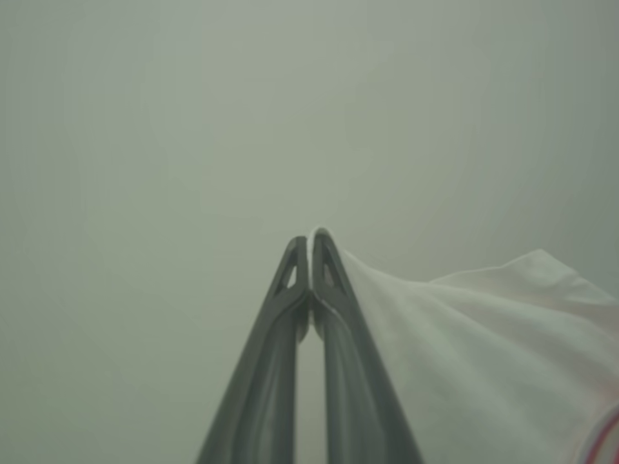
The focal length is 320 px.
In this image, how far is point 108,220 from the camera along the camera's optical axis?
1.447ft

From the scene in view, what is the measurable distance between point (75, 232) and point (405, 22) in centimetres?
59.8

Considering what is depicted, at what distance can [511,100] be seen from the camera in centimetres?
47.5

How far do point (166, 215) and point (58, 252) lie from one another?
148mm

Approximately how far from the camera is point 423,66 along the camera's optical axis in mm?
490

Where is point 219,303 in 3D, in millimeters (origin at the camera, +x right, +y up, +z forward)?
(-125, -100, 451)

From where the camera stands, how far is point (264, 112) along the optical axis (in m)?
0.475

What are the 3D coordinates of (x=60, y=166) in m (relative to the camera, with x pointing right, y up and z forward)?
(-0.351, 0.093, 0.450)

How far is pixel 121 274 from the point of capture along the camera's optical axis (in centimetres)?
43.5

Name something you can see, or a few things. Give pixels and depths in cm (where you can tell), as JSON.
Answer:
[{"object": "white sleeve", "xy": [493, 341]}, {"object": "pale plain wall", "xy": [235, 129], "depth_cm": 46.7}]

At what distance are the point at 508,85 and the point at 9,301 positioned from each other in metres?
0.790

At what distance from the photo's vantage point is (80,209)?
1.445 ft

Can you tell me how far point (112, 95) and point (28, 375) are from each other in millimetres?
398

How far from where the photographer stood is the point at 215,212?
0.454 meters

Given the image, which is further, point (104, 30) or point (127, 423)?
point (104, 30)

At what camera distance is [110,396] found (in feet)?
1.365

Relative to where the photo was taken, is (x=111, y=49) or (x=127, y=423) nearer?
(x=127, y=423)
